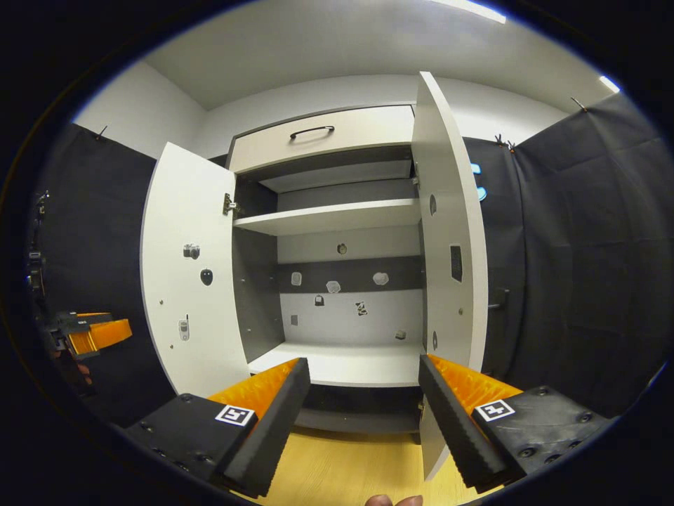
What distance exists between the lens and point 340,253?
1.316 ft

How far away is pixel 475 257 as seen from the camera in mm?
84

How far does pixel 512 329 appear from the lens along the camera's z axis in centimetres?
37.6

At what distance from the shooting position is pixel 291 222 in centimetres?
31.5

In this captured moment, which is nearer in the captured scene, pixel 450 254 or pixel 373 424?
pixel 450 254

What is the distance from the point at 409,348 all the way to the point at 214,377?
306 millimetres

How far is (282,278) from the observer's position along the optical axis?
0.42 meters

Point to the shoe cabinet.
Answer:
(338, 232)

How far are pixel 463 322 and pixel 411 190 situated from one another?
0.33 m

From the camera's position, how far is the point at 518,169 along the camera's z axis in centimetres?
41.5

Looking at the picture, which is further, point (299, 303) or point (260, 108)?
point (260, 108)

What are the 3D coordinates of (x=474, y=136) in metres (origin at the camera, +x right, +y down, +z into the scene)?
(0.387, -0.393, 0.481)

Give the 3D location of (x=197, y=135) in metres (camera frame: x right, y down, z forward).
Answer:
(-0.687, -0.635, 0.779)

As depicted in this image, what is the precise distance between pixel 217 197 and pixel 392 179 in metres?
0.29

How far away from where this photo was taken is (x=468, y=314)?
0.291 feet

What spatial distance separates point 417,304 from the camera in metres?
0.36

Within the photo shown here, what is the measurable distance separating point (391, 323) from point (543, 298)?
363 millimetres

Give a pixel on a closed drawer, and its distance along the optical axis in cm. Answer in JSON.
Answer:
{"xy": [324, 140], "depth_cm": 24.7}
